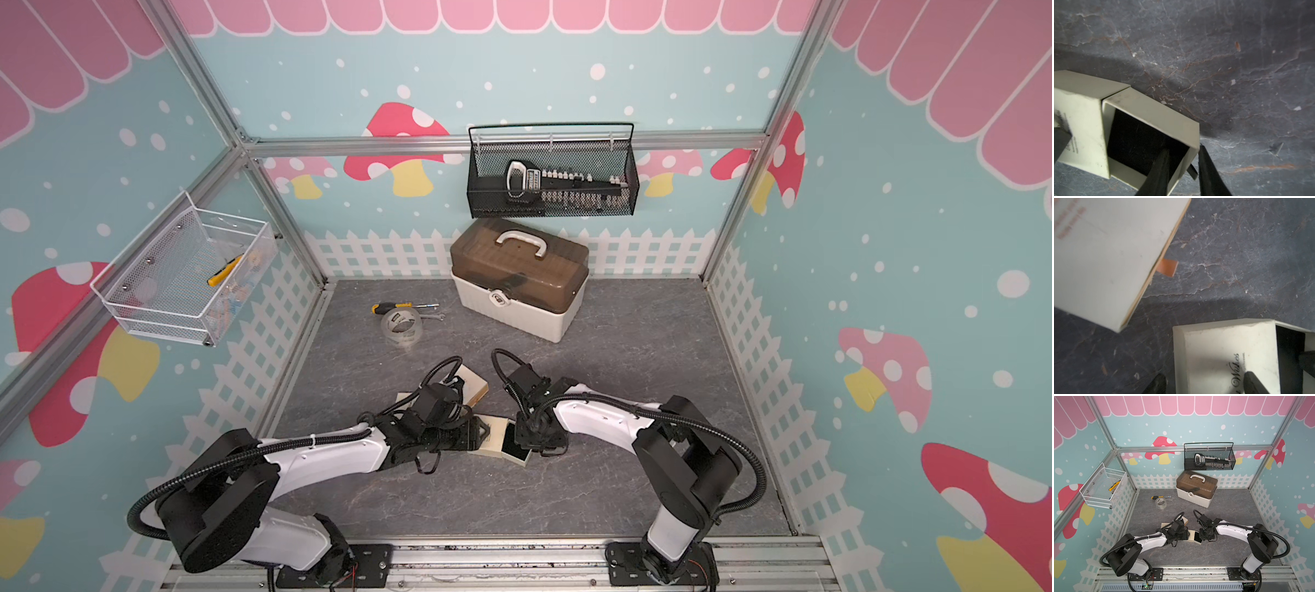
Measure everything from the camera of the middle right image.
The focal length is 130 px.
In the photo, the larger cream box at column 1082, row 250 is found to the left of the gripper.
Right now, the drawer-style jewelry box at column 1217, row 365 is 2 cm from the gripper tips.
